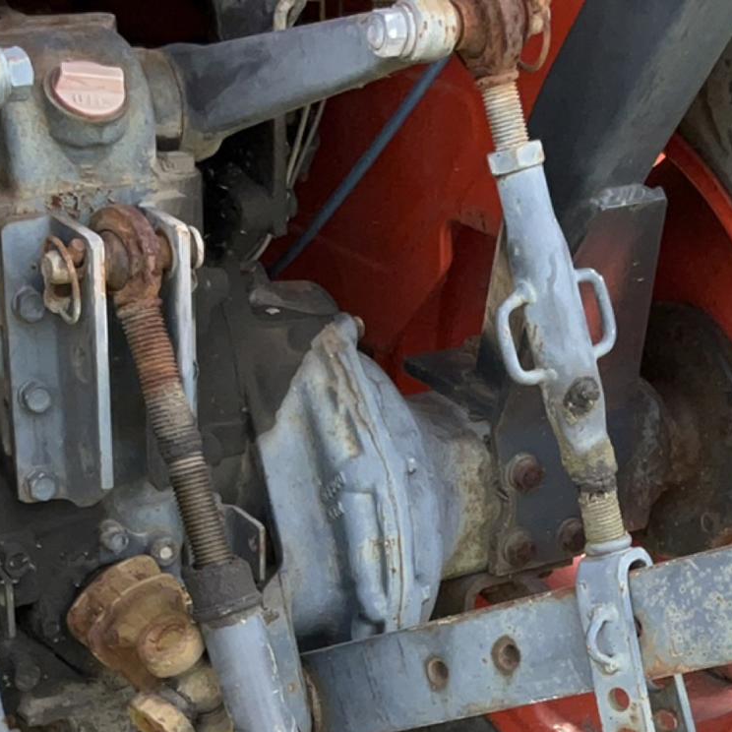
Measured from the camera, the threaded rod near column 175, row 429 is 6ft away.
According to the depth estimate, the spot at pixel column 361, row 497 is 6ft from the camera.
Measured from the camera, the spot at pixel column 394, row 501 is 6ft away.
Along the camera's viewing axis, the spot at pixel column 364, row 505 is 6ft out.
